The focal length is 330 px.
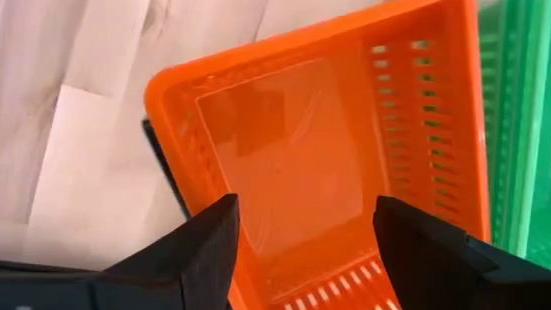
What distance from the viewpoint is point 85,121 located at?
27.3cm

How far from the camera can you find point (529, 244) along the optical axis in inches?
7.74

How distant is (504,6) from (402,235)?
0.106 meters

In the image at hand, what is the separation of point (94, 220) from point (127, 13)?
184 mm

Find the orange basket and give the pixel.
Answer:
(261, 298)

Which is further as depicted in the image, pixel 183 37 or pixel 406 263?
pixel 183 37

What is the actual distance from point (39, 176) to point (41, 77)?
0.271 feet

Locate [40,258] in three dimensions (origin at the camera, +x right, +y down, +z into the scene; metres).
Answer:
(-0.210, 0.093, 0.292)

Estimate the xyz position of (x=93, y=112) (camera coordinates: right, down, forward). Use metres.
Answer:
(-0.153, -0.036, 0.273)

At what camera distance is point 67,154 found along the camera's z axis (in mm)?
276

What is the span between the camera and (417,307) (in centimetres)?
8.0

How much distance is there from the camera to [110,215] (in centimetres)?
30.0

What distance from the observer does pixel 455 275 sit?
66mm

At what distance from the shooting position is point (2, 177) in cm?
26.7

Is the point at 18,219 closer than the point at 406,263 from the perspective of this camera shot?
No

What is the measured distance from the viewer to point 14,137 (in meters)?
0.262

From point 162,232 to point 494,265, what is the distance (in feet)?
1.000

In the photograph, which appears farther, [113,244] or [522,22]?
[113,244]
